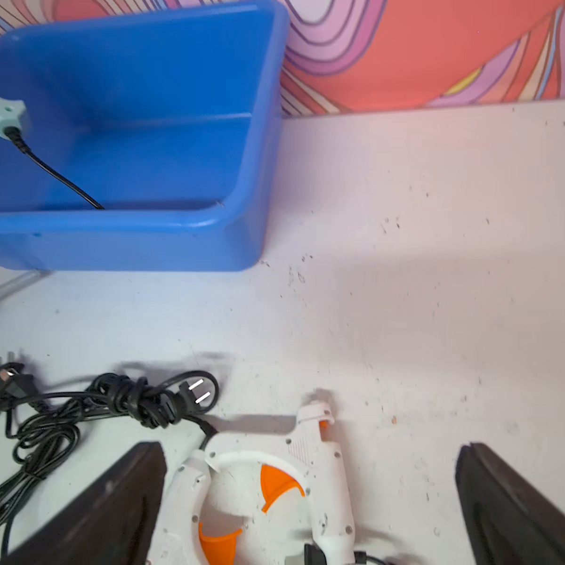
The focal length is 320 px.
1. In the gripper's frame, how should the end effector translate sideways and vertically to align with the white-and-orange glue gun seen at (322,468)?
The in-plane displacement from the gripper axis to the white-and-orange glue gun seen at (322,468) amounts to 0.4 centimetres right and 15.5 centimetres down.
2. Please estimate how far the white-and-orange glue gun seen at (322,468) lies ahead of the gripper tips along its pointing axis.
The gripper's remaining advance to be level with the white-and-orange glue gun seen at (322,468) is 10.5 centimetres.
